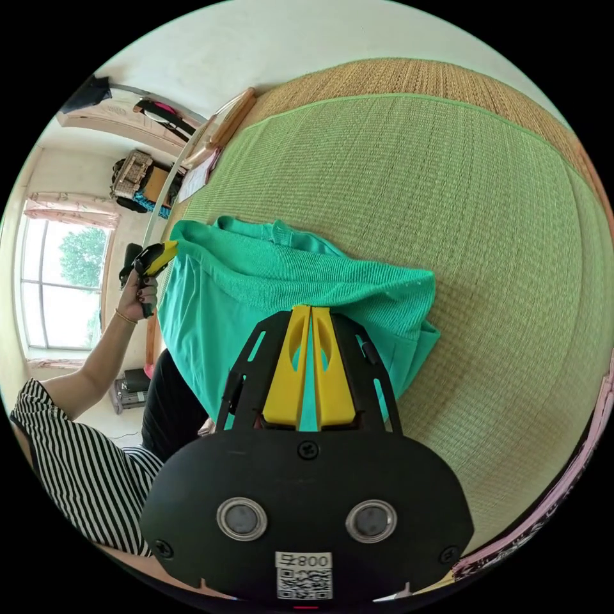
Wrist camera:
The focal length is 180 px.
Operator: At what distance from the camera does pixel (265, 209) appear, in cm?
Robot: approximately 30.4 centimeters
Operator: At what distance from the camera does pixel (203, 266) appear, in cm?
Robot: approximately 34.4 centimeters
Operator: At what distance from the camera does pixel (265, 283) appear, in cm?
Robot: approximately 25.5 centimeters
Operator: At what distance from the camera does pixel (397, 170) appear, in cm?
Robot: approximately 17.8 centimeters
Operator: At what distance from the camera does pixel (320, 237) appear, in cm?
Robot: approximately 22.7 centimeters
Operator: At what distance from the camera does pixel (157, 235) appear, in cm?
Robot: approximately 216.0 centimeters
